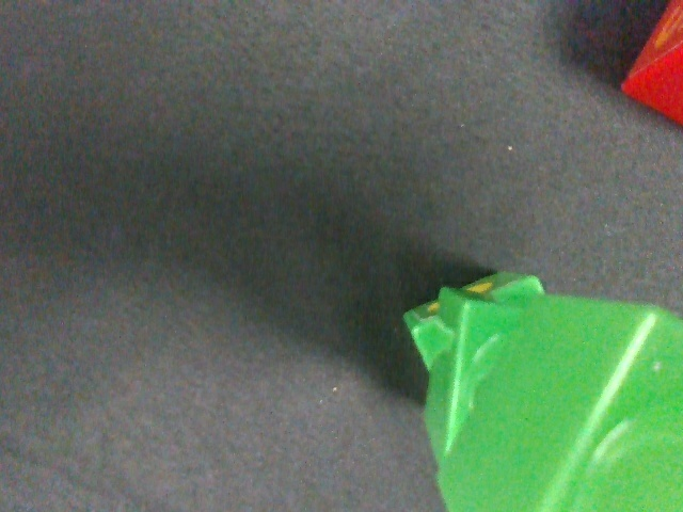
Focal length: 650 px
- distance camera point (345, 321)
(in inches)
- 7.3in.
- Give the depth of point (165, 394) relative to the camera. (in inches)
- I'd estimate 7.3in.
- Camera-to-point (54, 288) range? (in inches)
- That's 7.4in.
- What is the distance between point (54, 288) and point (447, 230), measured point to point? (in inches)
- Around 4.5in, point to point.
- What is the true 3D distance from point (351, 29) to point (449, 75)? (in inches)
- approx 1.2in
